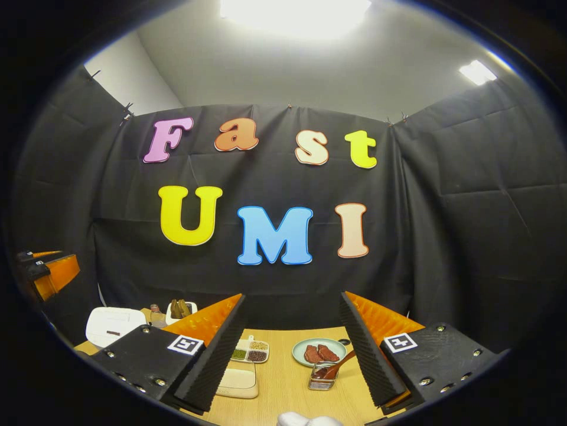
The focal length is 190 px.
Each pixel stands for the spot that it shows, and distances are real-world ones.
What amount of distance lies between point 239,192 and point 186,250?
402 mm

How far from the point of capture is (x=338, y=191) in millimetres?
947

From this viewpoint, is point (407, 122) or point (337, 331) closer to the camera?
point (337, 331)

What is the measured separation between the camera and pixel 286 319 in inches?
32.12

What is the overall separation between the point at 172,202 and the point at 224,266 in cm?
43.0

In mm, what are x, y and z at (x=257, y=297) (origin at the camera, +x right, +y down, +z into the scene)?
(-126, 454, 821)

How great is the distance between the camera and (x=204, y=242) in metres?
0.819

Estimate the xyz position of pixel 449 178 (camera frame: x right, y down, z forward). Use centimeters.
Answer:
(79.2, -19.3, 64.9)

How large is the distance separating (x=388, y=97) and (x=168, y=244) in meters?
1.927

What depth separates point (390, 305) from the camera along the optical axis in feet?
2.571

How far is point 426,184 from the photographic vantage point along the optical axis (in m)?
0.793

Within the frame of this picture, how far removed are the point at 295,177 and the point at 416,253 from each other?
0.747 m

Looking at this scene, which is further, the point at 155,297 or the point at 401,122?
the point at 401,122

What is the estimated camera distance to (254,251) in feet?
2.793

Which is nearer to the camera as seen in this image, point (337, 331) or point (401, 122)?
point (337, 331)

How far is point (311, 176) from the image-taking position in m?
0.941

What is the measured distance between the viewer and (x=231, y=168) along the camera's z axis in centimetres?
88.4

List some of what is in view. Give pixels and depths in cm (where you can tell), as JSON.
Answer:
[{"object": "white toaster", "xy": [182, 309], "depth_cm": 53.5}, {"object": "white rice cooker", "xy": [114, 324]}, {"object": "wire chopstick holder", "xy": [322, 382]}, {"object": "wooden spoon", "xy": [341, 364]}, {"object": "pale board", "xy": [238, 378]}]
